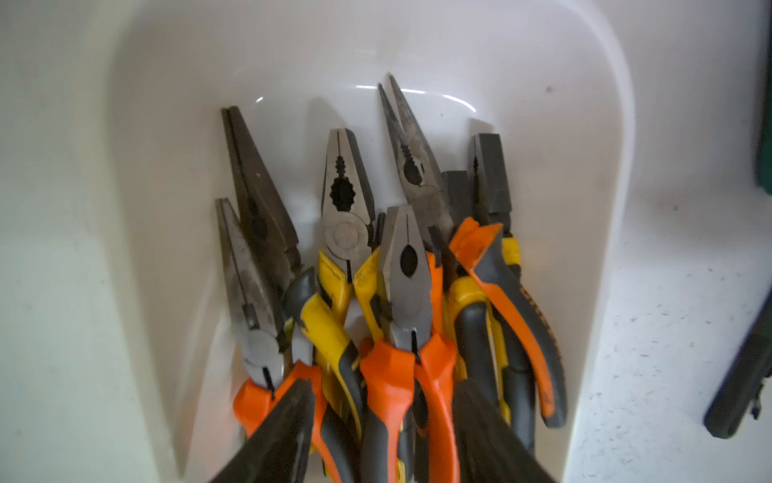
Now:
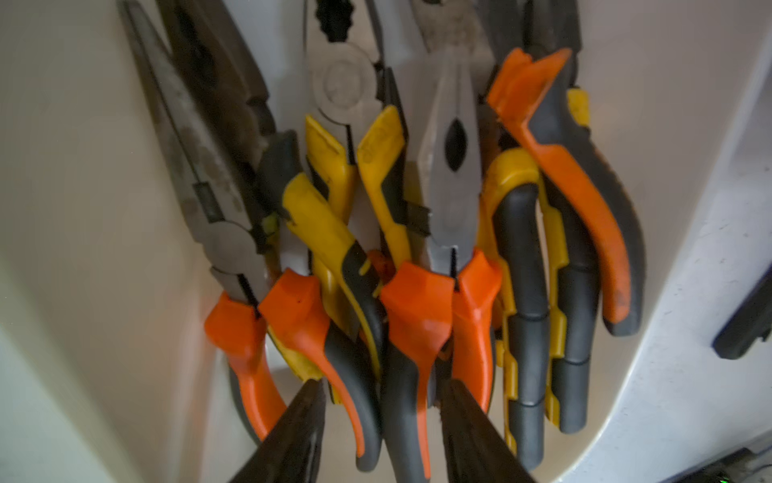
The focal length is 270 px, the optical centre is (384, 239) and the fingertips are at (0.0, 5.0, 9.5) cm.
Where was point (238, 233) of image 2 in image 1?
[267, 338]
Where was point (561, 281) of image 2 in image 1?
[505, 378]
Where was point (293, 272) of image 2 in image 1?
[302, 363]
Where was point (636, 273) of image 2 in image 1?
[556, 379]
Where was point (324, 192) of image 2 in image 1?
[329, 303]
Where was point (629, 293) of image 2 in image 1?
[553, 395]
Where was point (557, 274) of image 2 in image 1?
[502, 372]
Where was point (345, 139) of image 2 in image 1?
[346, 269]
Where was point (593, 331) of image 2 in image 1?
[534, 420]
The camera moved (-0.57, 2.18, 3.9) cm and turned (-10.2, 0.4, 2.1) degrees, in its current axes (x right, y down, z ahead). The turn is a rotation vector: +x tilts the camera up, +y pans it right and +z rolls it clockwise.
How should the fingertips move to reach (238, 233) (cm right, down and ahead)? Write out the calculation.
Match in image 1: (267, 338)
Lens distortion: small, but non-square pixels can throw off triangulation
Estimated depth: about 8.0 cm
Right of the camera = (x - centre x) * depth / focal length = (238 - 384) * 8.0 / 270 = -4.3 cm
Down from the camera = (y - centre y) * depth / focal length = (233 - 239) * 8.0 / 270 = -0.2 cm
Offset = (right, down, depth) - fingertips = (-4.3, -0.2, 8.0) - (0.0, 5.0, 9.5) = (-4.3, -5.2, -1.5) cm
Between the fingers? no
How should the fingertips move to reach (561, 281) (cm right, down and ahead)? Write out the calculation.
Match in image 1: (505, 378)
Lens distortion: small
With the camera's turn undone = (505, 378) rotated by (10.2, -0.4, -2.1) degrees = (498, 317)
Disparity in x = 498 - 561 = -63 px
Pixels from centre = 498 - 384 = 114 px
Depth = (focal length * move right - pixels from centre * move ahead) / disparity = (270 * (-0.57) - 114 * 3.9) / (-63) = (-153.9 - 444.6) / (-63) = -598.5 / (-63) = 9.5 cm
Right of the camera = (x - centre x) * depth / focal length = (561 - 384) * 9.5 / 270 = 6.2 cm
Down from the camera = (y - centre y) * depth / focal length = (281 - 239) * 9.5 / 270 = 1.5 cm
Offset = (right, down, depth) - fingertips = (6.2, 1.5, 9.5) - (0.0, 5.0, 9.5) = (6.2, -3.5, 0.0) cm
Between the fingers? no
